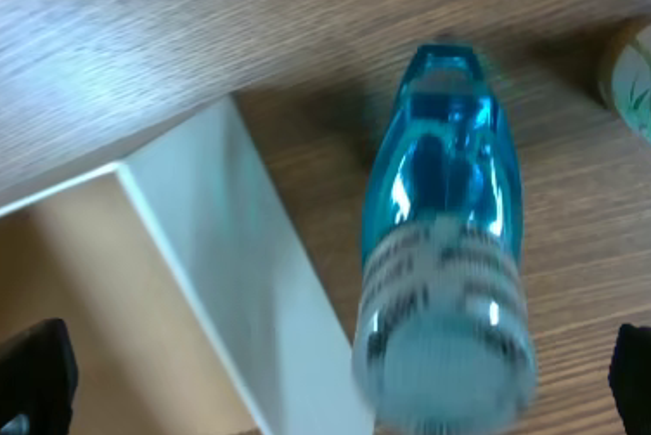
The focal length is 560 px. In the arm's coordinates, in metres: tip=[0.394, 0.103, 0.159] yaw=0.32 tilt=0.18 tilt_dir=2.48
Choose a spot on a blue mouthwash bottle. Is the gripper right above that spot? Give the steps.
Blue mouthwash bottle: at (444, 350)
Where the gripper would land: (355, 347)
Gap right in the picture: about 0.015 m
Gap up in the picture: about 0.000 m
Picture right, in the arm's axes = (cos(yaw), sin(yaw)) = (cos(0.32), sin(0.32)) = (0.949, 0.315)
Picture up, in the arm's axes = (-sin(yaw), cos(yaw)) = (-0.315, 0.949)
Move = gap right * picture right + gap up * picture up = 0.015 * (0.949, 0.315) + 0.000 * (-0.315, 0.949) = (0.014, 0.005) m
New position = tip + move = (0.394, 0.103) + (0.014, 0.005) = (0.408, 0.108) m
Length of the move = sqrt(0.014^2 + 0.005^2) = 0.015 m
Lined up (within 0.02 m)? 0.015 < 0.02, so yes
